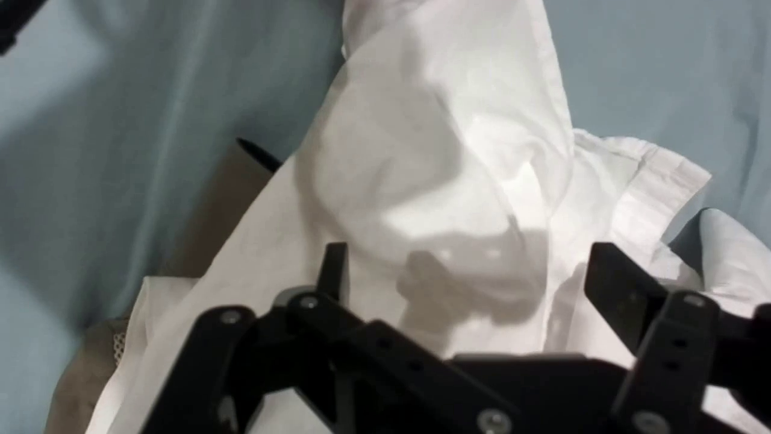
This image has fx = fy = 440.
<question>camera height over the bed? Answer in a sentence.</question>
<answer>The camera is at 24 centimetres.</answer>
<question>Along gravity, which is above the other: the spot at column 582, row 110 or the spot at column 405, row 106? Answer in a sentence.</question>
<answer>The spot at column 405, row 106 is higher.</answer>
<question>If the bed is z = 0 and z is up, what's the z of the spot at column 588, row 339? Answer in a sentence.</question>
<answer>Its height is 5 centimetres.</answer>
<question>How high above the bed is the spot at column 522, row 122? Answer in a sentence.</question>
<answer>Its height is 2 centimetres.</answer>
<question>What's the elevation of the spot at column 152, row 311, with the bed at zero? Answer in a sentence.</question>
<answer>It's 4 centimetres up.</answer>
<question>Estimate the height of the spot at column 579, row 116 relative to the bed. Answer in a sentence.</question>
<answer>Its height is 0 centimetres.</answer>
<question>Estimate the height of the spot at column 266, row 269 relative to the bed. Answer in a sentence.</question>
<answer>It's 5 centimetres up.</answer>
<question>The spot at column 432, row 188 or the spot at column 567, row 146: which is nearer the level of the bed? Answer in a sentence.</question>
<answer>The spot at column 567, row 146 is lower.</answer>
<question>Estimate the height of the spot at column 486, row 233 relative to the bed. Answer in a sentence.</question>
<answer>Its height is 5 centimetres.</answer>
